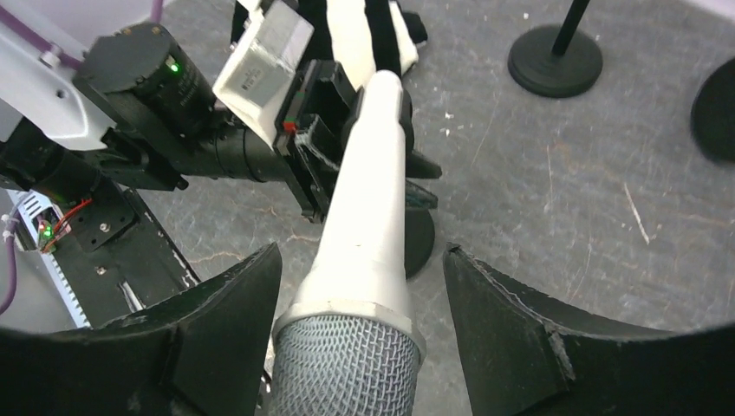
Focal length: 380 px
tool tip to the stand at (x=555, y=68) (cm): 43.1
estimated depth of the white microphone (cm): 9.8
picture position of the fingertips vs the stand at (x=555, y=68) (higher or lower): lower
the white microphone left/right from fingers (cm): left by 0.2
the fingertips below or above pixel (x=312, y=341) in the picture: above
